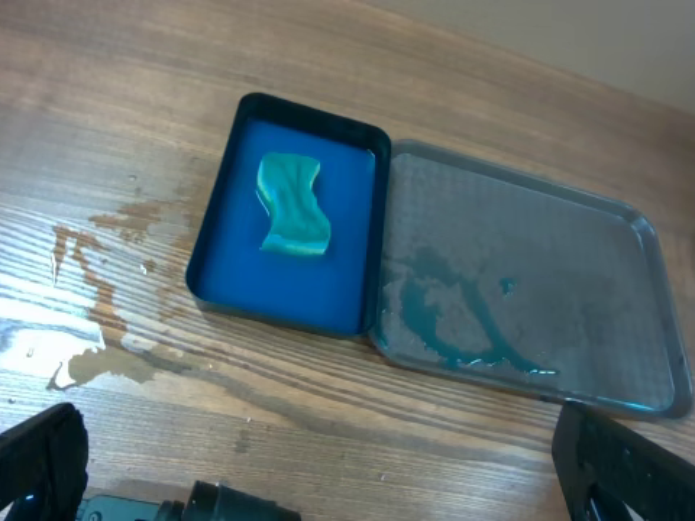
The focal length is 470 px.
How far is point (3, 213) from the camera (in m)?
0.453
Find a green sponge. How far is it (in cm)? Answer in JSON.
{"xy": [298, 232], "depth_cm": 48.7}
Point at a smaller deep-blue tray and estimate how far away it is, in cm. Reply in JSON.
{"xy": [312, 294], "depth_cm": 49.0}
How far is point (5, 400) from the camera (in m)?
0.386
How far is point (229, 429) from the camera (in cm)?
41.9
